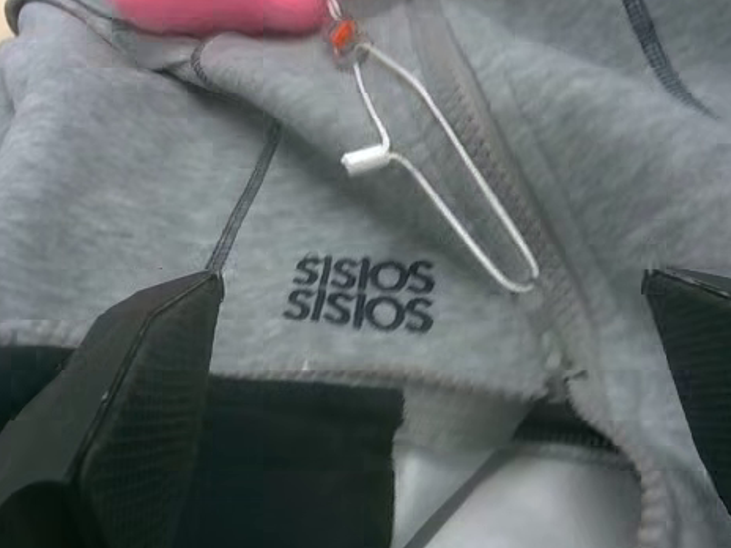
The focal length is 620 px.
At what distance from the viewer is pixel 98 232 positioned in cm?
16.1

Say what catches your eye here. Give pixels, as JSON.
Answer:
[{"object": "thin white cord", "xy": [452, 180]}]

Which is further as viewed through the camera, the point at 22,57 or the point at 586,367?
the point at 22,57

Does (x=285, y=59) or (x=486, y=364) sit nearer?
(x=486, y=364)

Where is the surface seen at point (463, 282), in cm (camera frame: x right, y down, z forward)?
(2.3, 0.2, 14.6)

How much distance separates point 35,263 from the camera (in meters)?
0.148

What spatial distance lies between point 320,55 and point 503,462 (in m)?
0.130

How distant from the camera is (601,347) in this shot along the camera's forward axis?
12.8cm

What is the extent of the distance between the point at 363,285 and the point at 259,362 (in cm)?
3.1

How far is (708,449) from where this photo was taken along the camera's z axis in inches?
3.36

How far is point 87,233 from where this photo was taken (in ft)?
0.521

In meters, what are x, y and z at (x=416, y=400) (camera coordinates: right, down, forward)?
(0.010, 0.025, 0.126)

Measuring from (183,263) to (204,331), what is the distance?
75mm

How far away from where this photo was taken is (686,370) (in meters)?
0.091

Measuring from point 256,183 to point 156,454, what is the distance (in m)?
0.117

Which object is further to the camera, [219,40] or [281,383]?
[219,40]

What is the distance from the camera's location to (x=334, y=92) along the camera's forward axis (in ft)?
0.553

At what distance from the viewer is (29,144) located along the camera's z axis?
163 millimetres
